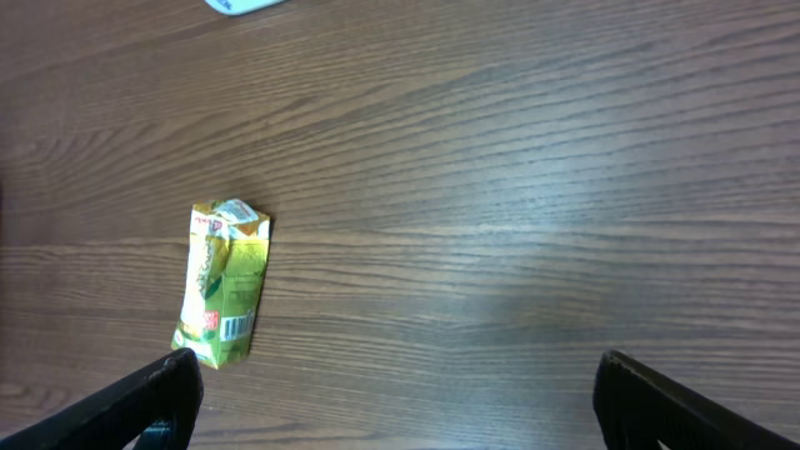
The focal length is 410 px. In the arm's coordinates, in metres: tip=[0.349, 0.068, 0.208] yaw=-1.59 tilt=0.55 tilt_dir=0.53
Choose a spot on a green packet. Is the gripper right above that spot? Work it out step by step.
Green packet: at (229, 229)
Spot straight below the gripper: (486, 281)
Offset right in the picture ≈ -0.206 m
Offset up in the picture ≈ 0.037 m
Picture right, in the arm's axes = (cos(yaw), sin(yaw)) = (cos(-1.59), sin(-1.59)) = (-0.019, -1.000)
Picture up, in the arm's axes = (-sin(yaw), cos(yaw)) = (1.000, -0.019)
Move = offset right × picture right + offset up × picture up = -0.206 × (-0.019, -1.000) + 0.037 × (1.000, -0.019) = (0.041, 0.205) m
Target = tip + move = (0.349, 0.068) + (0.041, 0.205) = (0.390, 0.273) m
Length of the move = √(0.041² + 0.205²) = 0.209 m
Lined up (within 0.02 m)? 0.209 ≥ 0.02, so no
